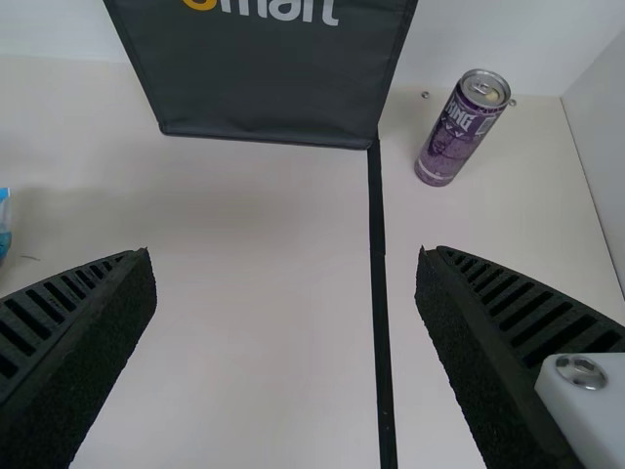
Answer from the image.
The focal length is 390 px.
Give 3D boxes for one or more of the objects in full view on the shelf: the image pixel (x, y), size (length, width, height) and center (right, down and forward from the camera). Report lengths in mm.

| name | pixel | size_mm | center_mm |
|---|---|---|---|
| purple soda can | [478, 100] | [69, 55, 142] | [177, -120, 470] |

